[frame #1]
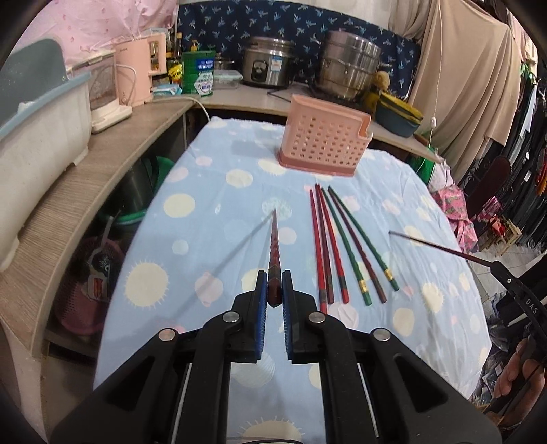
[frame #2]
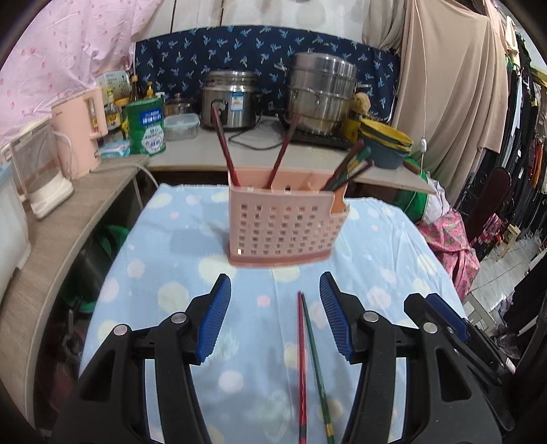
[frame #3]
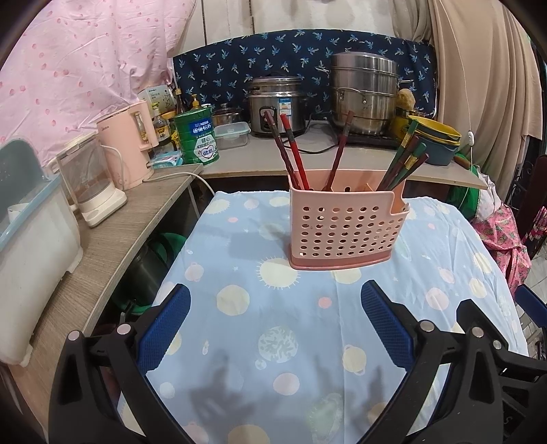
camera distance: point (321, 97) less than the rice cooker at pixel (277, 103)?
no
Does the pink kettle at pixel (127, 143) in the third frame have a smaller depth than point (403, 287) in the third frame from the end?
no
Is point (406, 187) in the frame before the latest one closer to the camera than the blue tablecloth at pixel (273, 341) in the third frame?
no
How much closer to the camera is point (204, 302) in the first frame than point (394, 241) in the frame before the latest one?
21.3 cm
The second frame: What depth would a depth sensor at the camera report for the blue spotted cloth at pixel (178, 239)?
approximately 35.2 cm
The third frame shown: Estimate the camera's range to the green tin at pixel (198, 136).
approximately 59.7 cm
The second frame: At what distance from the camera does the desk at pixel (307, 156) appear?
approximately 68.7 cm
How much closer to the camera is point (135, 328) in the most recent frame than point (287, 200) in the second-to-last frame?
20.1 cm
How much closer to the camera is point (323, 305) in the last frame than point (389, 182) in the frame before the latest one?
36.8 cm
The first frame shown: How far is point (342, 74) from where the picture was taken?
approximately 69.9 cm
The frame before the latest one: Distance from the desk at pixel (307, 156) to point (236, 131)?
approximately 33.4 cm
